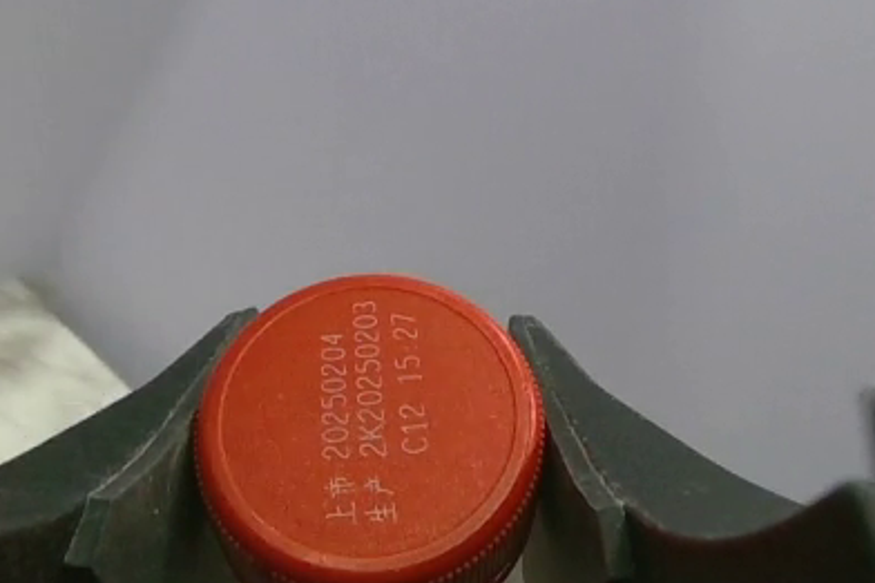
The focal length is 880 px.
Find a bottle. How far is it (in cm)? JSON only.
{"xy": [369, 427], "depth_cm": 9.6}
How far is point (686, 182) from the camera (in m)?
0.662
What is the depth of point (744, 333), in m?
0.657
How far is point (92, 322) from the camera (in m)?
0.886
